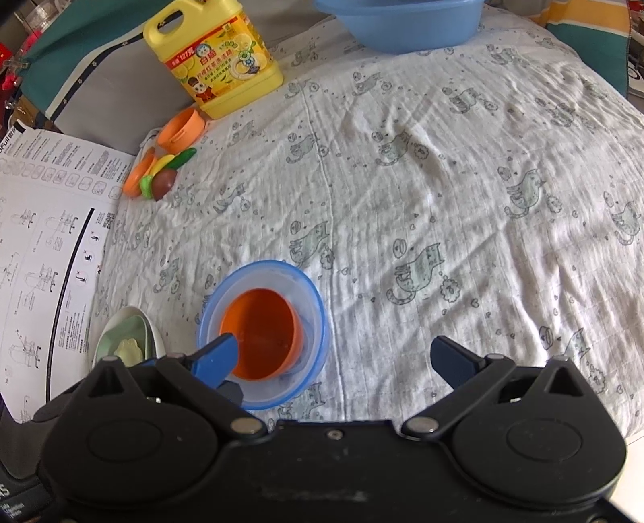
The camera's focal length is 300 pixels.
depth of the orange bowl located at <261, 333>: 17 centimetres.
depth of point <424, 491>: 4 centimetres.
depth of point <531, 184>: 20 centimetres.
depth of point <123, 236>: 43 centimetres.
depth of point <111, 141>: 58 centimetres.
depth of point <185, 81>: 37 centimetres.
